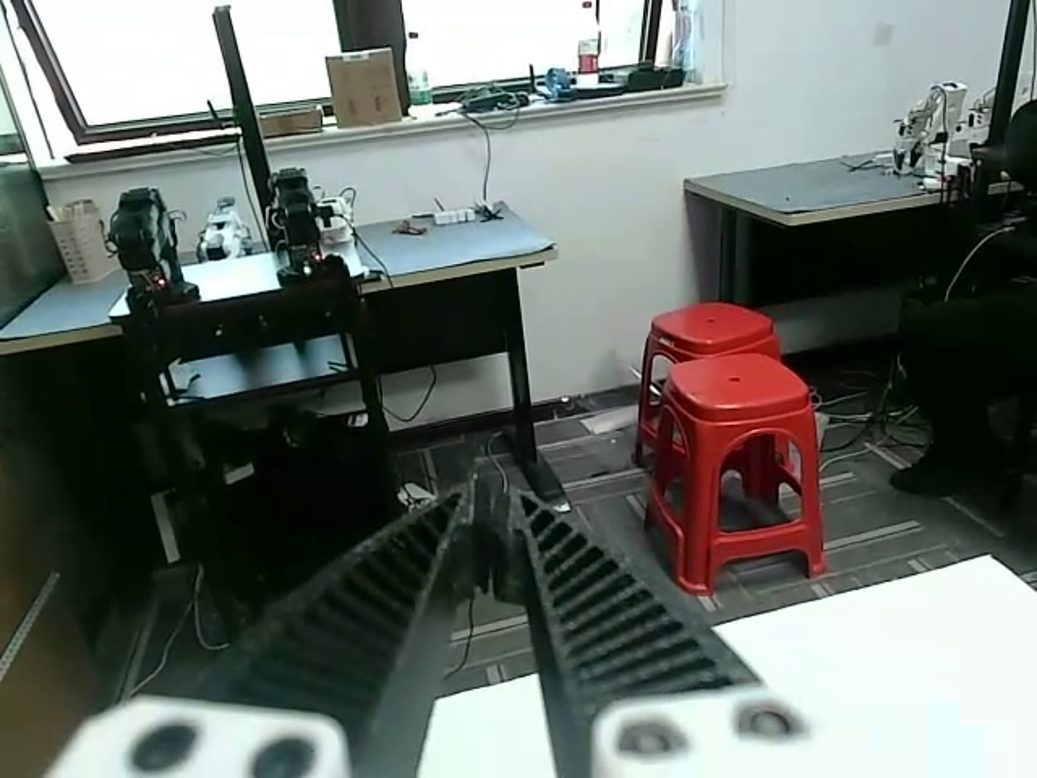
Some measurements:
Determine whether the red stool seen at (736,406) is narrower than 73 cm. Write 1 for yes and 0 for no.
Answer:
1
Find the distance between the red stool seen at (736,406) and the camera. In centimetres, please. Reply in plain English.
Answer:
The red stool seen at (736,406) sits about 153 cm away.
